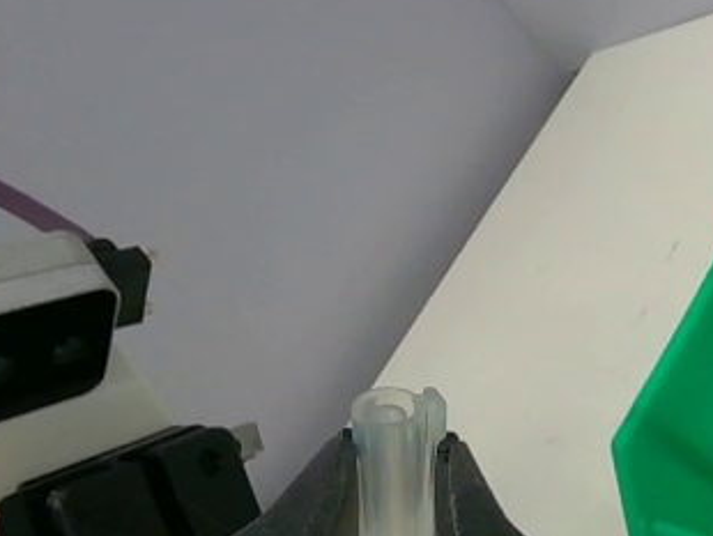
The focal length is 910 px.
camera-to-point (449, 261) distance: 94.2 cm
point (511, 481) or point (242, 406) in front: Point (511, 481)
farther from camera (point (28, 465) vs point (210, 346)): Point (210, 346)
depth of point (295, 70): 88.0 cm
